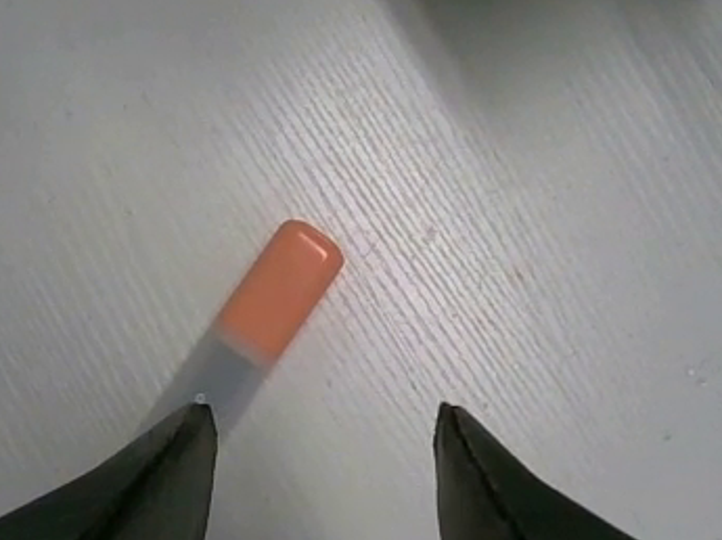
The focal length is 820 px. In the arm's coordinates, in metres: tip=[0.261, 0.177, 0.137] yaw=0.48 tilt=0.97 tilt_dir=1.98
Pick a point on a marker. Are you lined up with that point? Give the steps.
Marker: at (300, 264)
Going straight down, the gripper lands at: (302, 414)
Gap right in the picture ~ -0.001 m
Gap up in the picture ~ 0.047 m
Picture right, in the arm's axes = (cos(yaw), sin(yaw)) = (cos(0.48), sin(0.48)) = (0.887, 0.462)
Picture up, in the arm's axes = (-sin(yaw), cos(yaw)) = (-0.462, 0.887)
Move = gap right * picture right + gap up * picture up = -0.001 * (0.887, 0.462) + 0.047 * (-0.462, 0.887) = (-0.023, 0.041) m
Goal = tip + move = (0.261, 0.177) + (-0.023, 0.041) = (0.238, 0.218) m
Length of the move = sqrt((-0.023)**2 + 0.041**2) = 0.047 m
Lined up (within 0.02 m)? 0.047 >= 0.02, so no
